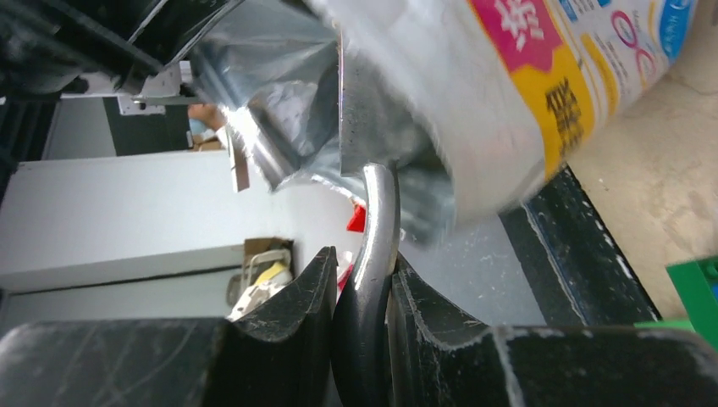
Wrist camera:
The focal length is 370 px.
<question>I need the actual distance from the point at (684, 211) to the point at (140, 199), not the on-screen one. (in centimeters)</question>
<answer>308.9</answer>
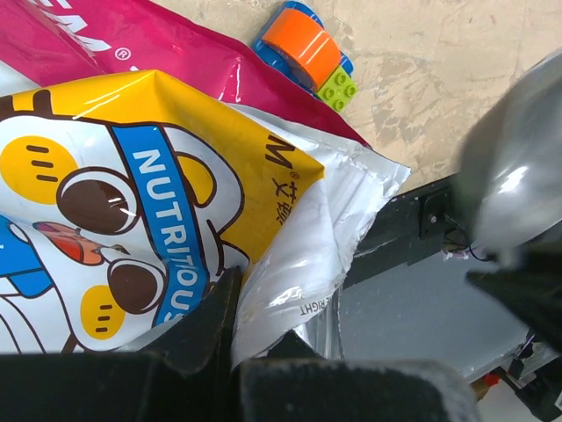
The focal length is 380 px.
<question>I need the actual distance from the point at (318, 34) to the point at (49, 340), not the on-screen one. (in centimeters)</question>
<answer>26.7</answer>
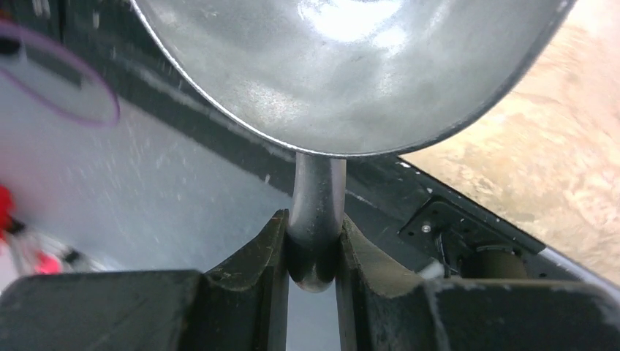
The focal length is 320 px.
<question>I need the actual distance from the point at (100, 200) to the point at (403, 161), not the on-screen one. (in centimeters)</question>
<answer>44.9</answer>
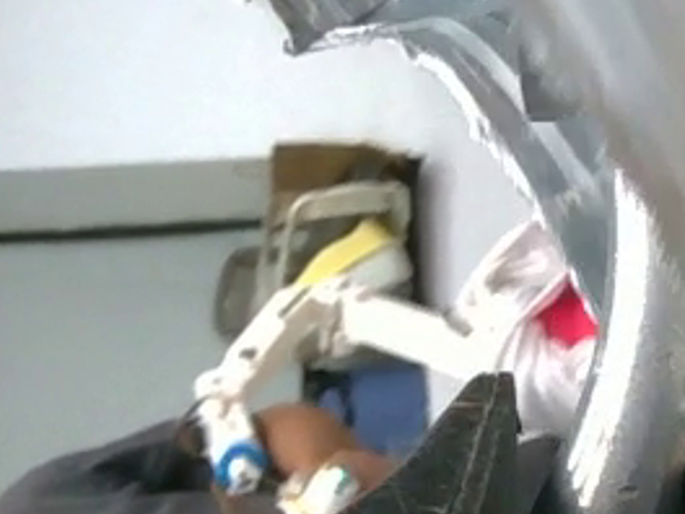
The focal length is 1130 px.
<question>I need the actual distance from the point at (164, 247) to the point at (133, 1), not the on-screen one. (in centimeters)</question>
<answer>61.6</answer>
